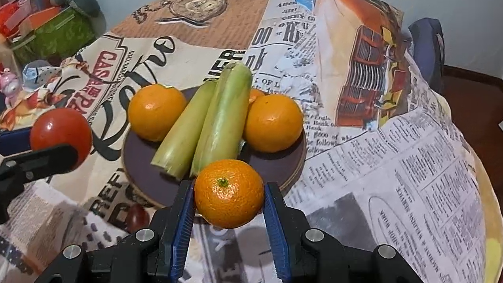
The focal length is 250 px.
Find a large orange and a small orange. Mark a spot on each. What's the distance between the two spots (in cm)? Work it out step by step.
Large orange: at (274, 118), depth: about 22.3 cm
Small orange: at (228, 188), depth: about 10.3 cm
Gap in the image plane: about 5.6 cm
Depth gap = 22.3 - 10.3 = 12.0 cm
Straight-line distance = sqrt(gap in the image plane^2 + depth gap^2) = sqrt(5.6^2 + 12.0^2) = 13.2 cm
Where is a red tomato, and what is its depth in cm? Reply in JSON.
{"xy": [61, 126], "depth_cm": 13.8}
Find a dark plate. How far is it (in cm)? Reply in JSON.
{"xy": [281, 167], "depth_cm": 22.6}
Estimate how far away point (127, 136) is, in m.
0.261
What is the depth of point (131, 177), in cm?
21.8
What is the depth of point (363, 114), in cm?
26.3
